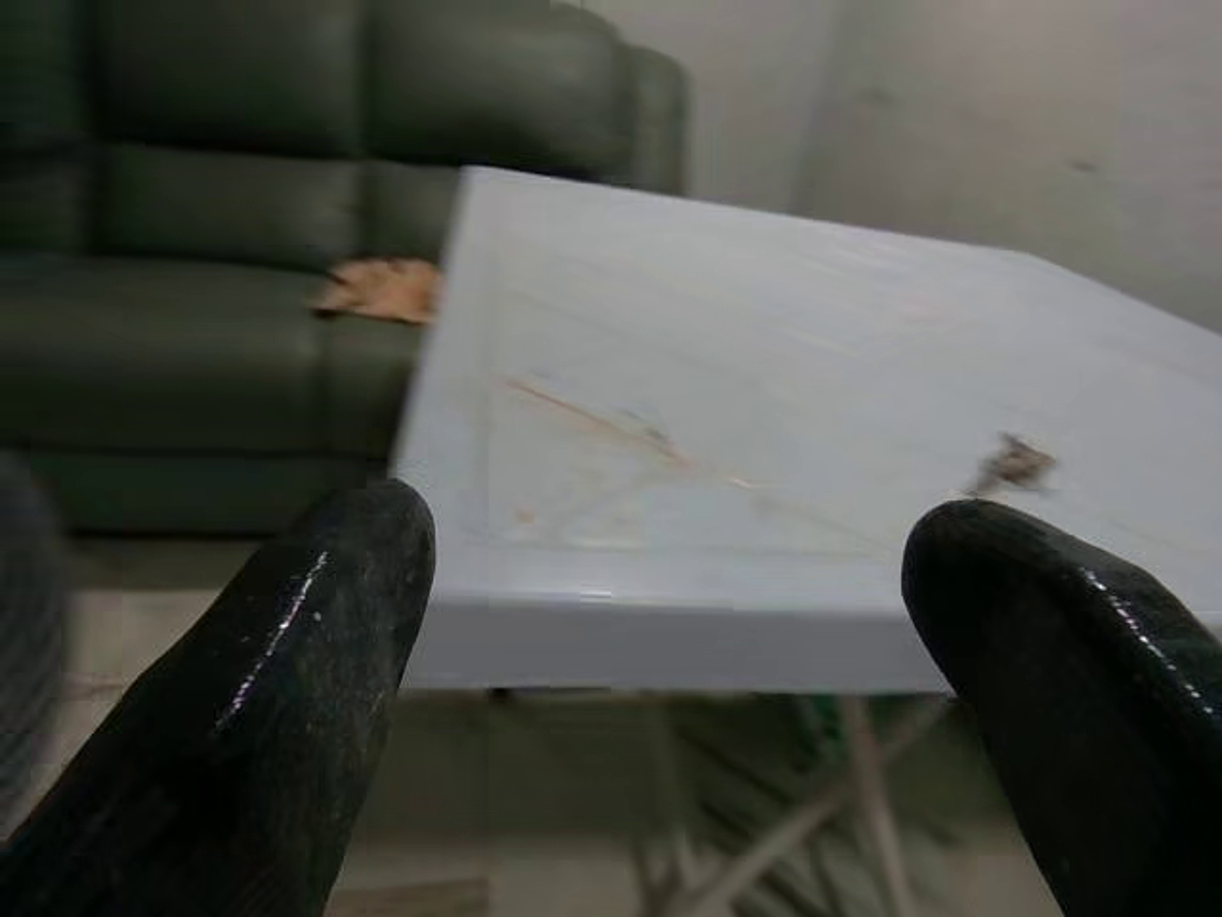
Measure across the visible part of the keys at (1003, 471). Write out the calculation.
Real size: about 2.7 cm
Edges: (985, 460), (1034, 490)
Apparent size = sqrt((1034 - 985)^2 + (490 - 460)^2) = 57 px
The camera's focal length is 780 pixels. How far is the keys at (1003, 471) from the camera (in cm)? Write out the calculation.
Depth = focal length * real size / apparent size = 780 * 2.7 / 57 = 36.9 cm
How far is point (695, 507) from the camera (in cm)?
31.5
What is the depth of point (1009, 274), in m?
0.853
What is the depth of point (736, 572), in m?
0.279
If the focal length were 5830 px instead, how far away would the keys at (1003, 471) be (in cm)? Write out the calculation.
Depth = focal length * real size / apparent size = 5830 * 2.7 / 57 = 276.2 cm
